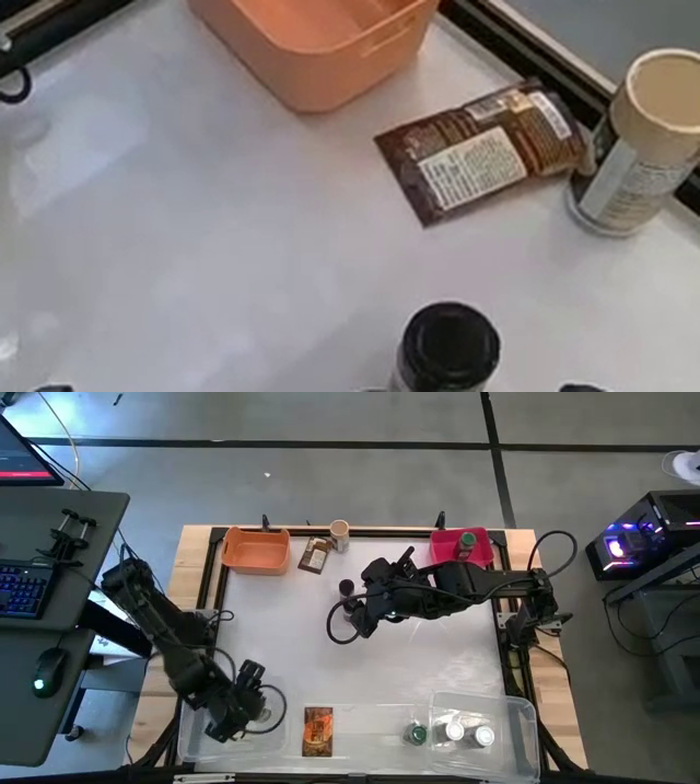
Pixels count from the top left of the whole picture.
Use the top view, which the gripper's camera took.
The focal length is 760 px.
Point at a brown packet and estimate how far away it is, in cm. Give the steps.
Pixel: (483, 151)
Endpoints: (399, 181), (568, 114)
Size in pixels = √((568 − 399)² + (181 − 114)²) = 182 px
Physical size ≈ 12.3 cm
Depth = focal length × physical size ÷ size in pixels = 760 × 12.3 ÷ 182 = 51.4 cm
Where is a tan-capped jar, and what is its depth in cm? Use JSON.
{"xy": [652, 131], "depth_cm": 40.1}
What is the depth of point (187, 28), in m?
0.599
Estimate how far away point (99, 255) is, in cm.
51.0
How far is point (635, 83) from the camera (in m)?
0.407
